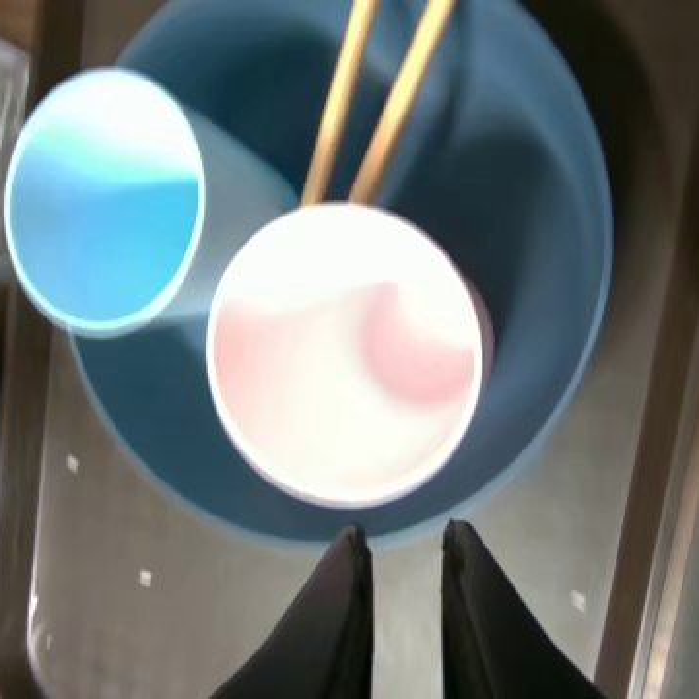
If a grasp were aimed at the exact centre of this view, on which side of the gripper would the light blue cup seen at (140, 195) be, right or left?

left

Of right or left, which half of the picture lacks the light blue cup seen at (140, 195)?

right

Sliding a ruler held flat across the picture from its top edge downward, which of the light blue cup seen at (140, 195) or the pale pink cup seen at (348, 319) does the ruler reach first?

the light blue cup

